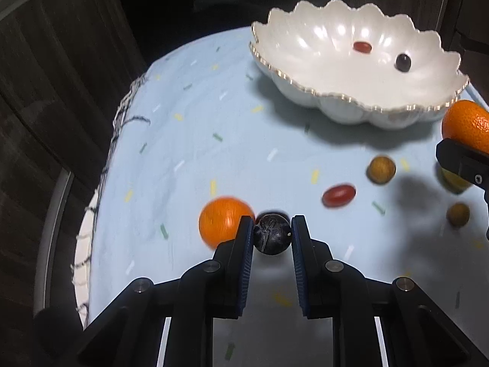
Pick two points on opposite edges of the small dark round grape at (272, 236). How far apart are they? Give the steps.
True span ≈ 2.3 cm
Edges: (272, 211), (272, 255)
Apparent span = 255 − 211 = 44 px
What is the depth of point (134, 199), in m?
0.210
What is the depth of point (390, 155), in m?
0.219
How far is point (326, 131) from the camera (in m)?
0.244
